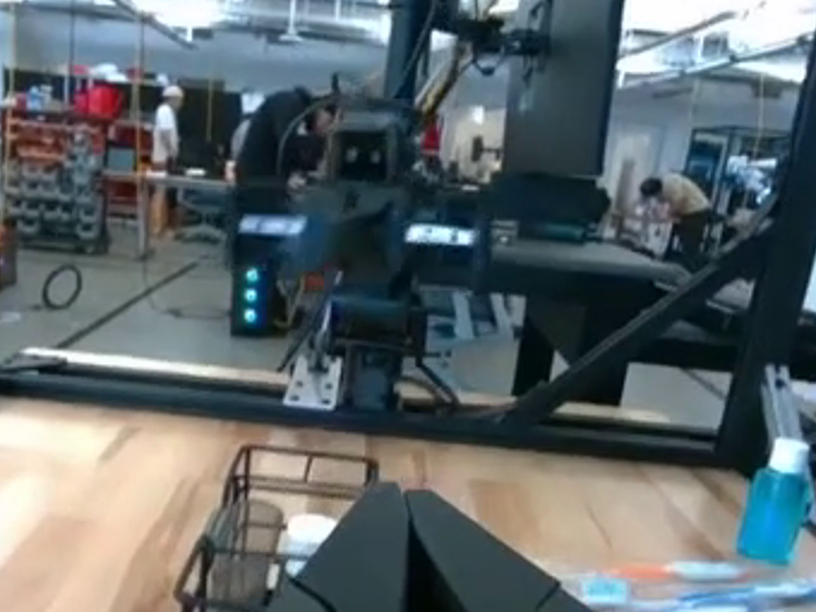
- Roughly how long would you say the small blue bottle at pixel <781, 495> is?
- It's 3.6 inches long.
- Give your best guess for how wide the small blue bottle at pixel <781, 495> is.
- About 1.6 inches.
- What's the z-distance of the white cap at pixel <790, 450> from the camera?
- About 22.4 inches from the camera.
